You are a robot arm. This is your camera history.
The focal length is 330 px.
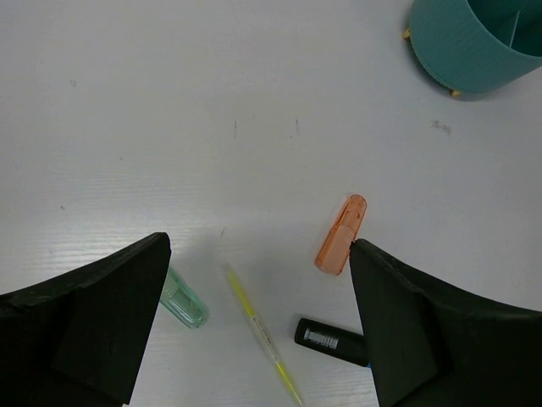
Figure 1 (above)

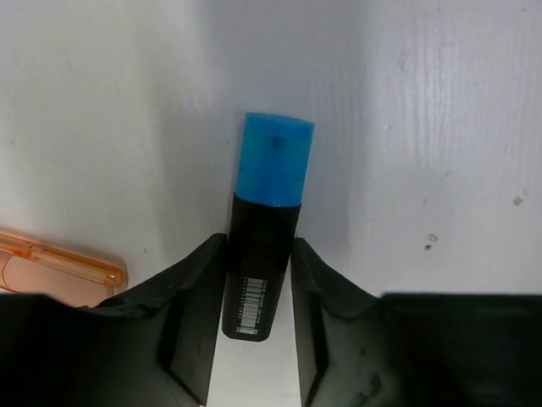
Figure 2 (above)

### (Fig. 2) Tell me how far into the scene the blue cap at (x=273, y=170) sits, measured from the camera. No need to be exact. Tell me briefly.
Somewhere near 5 in.

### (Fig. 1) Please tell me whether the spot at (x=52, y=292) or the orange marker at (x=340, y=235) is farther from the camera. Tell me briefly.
The orange marker at (x=340, y=235), by depth.

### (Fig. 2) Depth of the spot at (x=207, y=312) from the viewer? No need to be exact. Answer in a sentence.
That's 4 in.

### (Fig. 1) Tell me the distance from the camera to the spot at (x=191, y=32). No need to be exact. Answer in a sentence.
The depth is 13 in.

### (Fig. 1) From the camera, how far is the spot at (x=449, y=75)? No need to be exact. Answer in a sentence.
It's roughly 14 in from the lens.

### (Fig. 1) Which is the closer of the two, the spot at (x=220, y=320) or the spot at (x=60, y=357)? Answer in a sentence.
It looks like the spot at (x=60, y=357) is nearer.

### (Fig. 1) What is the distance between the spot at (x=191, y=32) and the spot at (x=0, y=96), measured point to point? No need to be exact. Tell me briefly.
Roughly 7 in.

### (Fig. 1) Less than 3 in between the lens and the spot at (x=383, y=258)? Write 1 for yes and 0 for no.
0

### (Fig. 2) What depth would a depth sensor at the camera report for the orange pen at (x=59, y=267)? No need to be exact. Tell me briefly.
Roughly 6 in from the viewpoint.

